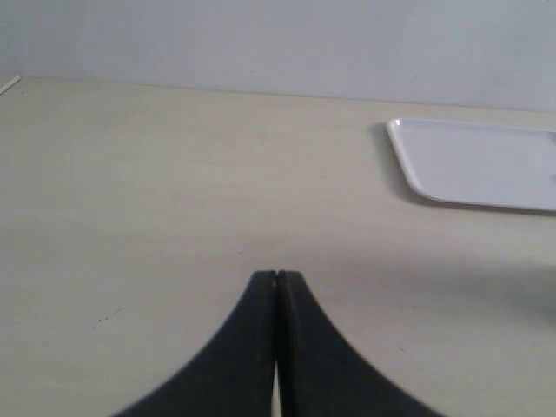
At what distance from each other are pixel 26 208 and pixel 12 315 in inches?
5.19

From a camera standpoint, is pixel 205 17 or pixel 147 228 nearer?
pixel 147 228

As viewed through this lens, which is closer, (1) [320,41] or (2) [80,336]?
(2) [80,336]

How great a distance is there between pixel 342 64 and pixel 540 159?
302mm

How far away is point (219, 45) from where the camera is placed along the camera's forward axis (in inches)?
25.09

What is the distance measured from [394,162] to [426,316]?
23.4 cm

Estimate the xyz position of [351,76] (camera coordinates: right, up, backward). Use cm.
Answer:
(11.7, 17.6, -67.1)

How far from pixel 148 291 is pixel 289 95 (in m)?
0.429

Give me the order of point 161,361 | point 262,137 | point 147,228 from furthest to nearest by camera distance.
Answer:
point 262,137, point 147,228, point 161,361

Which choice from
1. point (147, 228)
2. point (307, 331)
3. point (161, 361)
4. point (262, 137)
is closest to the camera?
point (307, 331)

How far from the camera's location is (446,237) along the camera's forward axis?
1.377 feet

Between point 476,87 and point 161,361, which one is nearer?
point 161,361

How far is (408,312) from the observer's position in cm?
34.1

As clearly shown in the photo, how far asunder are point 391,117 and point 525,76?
0.236m

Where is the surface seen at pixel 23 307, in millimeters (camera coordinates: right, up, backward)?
(-186, -87, -318)

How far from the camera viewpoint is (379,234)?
0.415m

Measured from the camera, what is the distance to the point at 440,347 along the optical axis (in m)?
0.317

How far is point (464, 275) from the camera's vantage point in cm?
37.8

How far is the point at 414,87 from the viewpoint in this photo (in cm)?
68.5

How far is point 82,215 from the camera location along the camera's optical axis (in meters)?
0.408

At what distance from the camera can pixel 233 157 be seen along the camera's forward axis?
1.686 ft

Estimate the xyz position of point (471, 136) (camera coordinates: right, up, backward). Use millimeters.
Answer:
(273, 73, -604)

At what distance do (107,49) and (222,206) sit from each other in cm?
35.8
